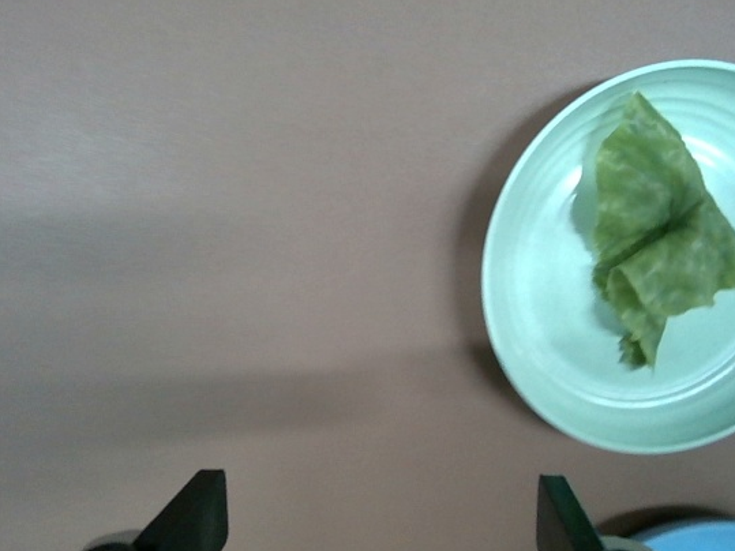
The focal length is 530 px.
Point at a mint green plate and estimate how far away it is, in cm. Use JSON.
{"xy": [734, 355], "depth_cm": 29.9}
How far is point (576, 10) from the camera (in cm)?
25.9
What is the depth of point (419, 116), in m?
0.261
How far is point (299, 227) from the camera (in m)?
0.265
